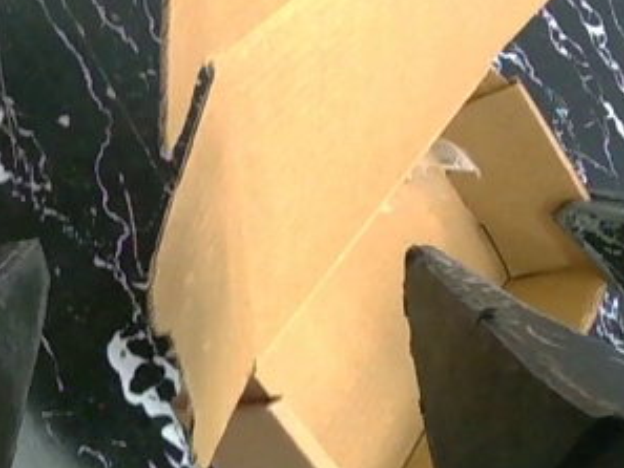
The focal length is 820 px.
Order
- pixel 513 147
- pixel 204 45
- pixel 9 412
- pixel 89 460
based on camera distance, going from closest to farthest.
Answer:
pixel 9 412, pixel 204 45, pixel 89 460, pixel 513 147

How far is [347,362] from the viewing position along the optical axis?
0.309 m

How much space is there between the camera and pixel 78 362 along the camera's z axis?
1.024 ft

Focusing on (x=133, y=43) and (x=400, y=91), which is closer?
(x=400, y=91)

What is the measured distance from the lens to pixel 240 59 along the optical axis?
16.9 centimetres

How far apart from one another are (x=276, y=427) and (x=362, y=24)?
0.109 meters

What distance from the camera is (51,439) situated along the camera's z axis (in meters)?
0.299

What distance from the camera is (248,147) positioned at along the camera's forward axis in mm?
184

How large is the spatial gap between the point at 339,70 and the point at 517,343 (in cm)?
12.6

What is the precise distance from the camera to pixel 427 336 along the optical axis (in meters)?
0.133

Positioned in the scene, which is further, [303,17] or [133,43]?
[133,43]

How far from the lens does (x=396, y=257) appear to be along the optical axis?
34.0 centimetres

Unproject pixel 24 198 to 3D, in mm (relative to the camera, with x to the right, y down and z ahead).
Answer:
(-113, -14, 312)

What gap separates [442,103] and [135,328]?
0.149 meters

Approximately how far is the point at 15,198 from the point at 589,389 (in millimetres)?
266

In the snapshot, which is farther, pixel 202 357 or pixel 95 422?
pixel 95 422

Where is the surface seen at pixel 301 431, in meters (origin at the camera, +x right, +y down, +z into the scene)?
(-0.003, 0.052, 0.224)

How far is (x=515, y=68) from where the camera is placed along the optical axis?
541 mm

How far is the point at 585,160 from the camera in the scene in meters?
0.564

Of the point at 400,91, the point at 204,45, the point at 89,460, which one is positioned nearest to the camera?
the point at 204,45

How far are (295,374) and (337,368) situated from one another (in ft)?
0.068

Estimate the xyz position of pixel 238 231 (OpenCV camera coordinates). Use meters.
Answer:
(-0.017, -0.001, 0.191)

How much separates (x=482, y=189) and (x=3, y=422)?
277 millimetres
